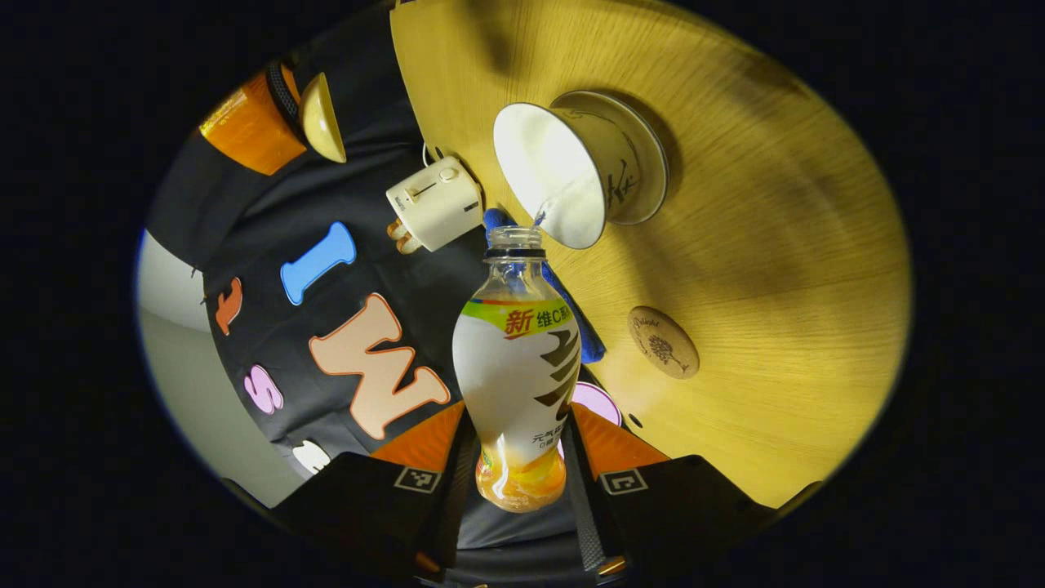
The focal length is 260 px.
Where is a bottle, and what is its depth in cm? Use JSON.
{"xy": [517, 336], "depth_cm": 9.4}
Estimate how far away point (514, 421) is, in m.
0.099
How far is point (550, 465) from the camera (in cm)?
11.3
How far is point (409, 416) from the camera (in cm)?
56.5
